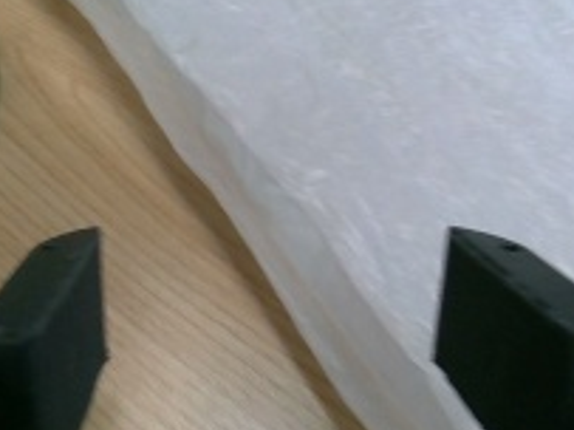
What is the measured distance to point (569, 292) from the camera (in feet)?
0.267

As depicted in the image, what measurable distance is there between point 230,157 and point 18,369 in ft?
0.349

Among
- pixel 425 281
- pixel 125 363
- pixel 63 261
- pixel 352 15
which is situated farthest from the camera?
pixel 352 15

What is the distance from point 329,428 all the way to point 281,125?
0.274 ft

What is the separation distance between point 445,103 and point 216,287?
0.092m

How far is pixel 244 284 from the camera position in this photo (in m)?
0.144

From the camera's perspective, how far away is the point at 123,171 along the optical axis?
157mm

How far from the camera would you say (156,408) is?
0.407ft

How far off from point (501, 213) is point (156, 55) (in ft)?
0.350

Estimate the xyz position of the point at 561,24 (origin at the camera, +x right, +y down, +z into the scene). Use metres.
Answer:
(0.091, -0.064, 0.218)

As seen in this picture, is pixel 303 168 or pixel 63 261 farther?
pixel 303 168

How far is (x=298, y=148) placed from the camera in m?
0.169

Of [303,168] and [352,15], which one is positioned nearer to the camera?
[303,168]

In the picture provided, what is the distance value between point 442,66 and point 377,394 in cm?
11.0

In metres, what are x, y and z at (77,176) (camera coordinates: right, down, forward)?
(-0.054, -0.010, 0.154)

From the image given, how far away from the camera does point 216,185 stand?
0.518 feet

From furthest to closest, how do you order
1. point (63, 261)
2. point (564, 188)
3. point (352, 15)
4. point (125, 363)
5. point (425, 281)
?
point (352, 15)
point (564, 188)
point (425, 281)
point (125, 363)
point (63, 261)

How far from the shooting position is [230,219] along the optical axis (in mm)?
153

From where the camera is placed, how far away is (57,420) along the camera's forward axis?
71 mm

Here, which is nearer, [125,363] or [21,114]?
[125,363]

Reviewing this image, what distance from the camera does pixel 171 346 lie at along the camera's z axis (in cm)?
13.2

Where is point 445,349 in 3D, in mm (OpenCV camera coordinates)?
(24, 21, 96)

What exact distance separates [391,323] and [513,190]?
0.056 metres
